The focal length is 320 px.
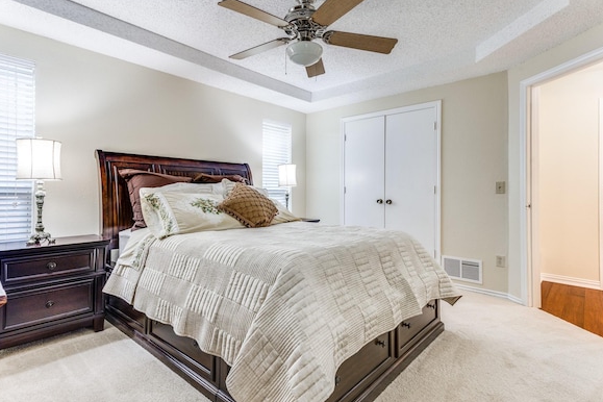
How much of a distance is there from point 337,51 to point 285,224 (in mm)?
1880

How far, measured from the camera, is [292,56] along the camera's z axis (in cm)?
226

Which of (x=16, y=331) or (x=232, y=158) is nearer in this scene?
(x=16, y=331)

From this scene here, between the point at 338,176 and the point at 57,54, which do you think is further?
the point at 338,176

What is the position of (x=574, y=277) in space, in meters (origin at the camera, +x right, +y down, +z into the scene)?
(3.28, 0.92, 3.96)

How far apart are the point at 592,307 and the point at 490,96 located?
2347 millimetres

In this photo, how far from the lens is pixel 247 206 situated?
8.83ft

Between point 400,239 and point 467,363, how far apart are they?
2.90 ft

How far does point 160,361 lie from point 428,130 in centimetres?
367

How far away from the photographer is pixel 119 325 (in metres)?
2.55

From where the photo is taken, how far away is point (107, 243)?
2558 millimetres

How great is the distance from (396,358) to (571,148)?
368 cm

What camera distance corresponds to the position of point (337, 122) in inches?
192

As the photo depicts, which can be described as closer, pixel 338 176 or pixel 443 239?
pixel 443 239

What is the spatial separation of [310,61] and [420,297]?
1.78 metres

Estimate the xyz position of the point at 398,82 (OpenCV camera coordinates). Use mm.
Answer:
(1176, -1442, 3895)

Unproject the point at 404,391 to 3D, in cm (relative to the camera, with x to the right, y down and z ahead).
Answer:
(58, 107, 183)

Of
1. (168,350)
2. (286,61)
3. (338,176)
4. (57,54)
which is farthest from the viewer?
(338,176)

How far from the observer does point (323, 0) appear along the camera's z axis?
241cm

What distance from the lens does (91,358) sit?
212 cm

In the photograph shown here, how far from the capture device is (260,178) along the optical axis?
14.8 ft

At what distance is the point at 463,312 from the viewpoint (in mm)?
3026

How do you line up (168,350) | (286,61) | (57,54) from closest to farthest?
1. (168,350)
2. (57,54)
3. (286,61)
